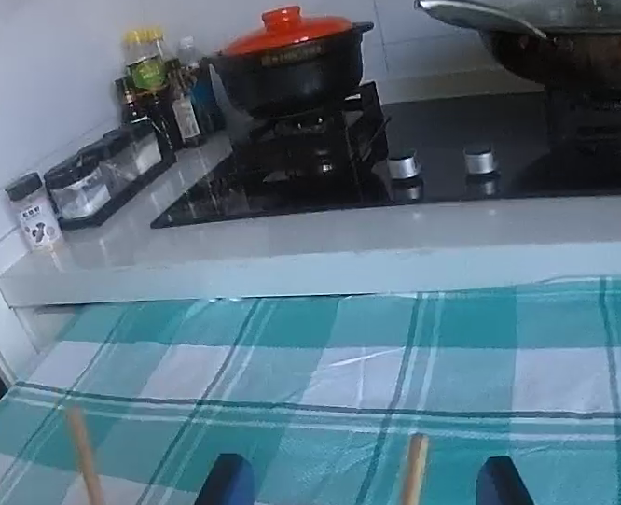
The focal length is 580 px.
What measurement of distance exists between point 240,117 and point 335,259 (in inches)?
26.89

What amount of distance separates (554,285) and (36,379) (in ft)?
1.84

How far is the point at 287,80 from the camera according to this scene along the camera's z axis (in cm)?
74.5

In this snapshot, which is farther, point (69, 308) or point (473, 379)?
point (69, 308)

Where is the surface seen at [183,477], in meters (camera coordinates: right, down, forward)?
(-0.102, 0.172, 0.414)

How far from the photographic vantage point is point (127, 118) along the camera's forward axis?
3.391 ft

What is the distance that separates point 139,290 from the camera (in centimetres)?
66.9

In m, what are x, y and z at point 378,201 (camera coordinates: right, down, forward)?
(0.074, -0.057, 0.633)

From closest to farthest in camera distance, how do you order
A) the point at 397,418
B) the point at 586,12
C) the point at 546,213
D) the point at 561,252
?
the point at 397,418 → the point at 561,252 → the point at 546,213 → the point at 586,12

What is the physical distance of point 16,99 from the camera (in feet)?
2.64

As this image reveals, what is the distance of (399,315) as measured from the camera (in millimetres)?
524

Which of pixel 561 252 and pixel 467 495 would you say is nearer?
pixel 467 495

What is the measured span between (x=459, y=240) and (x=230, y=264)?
0.24 meters

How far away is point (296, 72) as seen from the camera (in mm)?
737

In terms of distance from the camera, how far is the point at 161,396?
514 mm

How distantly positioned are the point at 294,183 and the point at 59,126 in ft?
1.50

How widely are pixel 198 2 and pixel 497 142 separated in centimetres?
68.5

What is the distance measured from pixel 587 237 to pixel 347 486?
0.30m

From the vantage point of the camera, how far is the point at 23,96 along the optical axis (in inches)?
32.33

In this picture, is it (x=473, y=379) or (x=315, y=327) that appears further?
(x=315, y=327)

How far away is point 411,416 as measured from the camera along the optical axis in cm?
41.2

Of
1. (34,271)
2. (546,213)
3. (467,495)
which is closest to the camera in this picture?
(467,495)

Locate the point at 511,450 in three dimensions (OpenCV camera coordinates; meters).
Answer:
(0.137, 0.134, 0.358)
